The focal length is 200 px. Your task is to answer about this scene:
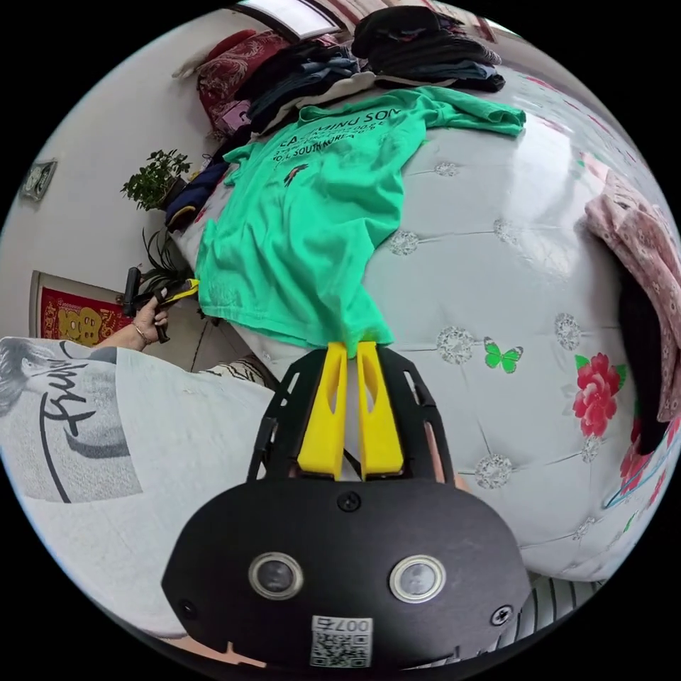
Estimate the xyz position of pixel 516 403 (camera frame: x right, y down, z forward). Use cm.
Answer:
(16.2, 5.2, 13.8)

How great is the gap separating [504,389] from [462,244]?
0.154 metres

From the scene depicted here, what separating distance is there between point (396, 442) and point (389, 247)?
21.5 centimetres

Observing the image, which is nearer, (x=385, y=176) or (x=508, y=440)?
(x=508, y=440)

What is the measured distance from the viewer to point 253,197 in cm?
39.6

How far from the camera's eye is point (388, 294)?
20.7 centimetres

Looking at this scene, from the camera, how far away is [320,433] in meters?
0.069

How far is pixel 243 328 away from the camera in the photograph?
31.5 cm

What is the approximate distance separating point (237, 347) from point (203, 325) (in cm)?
68.7

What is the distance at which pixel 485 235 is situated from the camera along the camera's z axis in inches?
6.45

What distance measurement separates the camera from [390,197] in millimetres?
207

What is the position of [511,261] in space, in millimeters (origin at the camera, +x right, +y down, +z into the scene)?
(177, -90, 151)

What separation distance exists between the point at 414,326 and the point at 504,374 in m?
0.100

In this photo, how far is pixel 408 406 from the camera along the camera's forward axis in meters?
0.077

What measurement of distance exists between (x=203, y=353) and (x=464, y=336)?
7.128 ft

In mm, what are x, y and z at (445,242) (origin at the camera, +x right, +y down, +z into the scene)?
(114, -116, 184)

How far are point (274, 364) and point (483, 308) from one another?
27.3cm

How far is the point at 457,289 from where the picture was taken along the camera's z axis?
0.175m

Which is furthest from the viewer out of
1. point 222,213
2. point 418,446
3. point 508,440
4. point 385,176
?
point 222,213

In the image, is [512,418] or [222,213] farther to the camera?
[222,213]

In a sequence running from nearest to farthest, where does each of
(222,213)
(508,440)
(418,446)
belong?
(418,446) → (508,440) → (222,213)

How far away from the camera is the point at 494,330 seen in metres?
0.156

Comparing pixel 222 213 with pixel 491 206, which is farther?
pixel 222 213
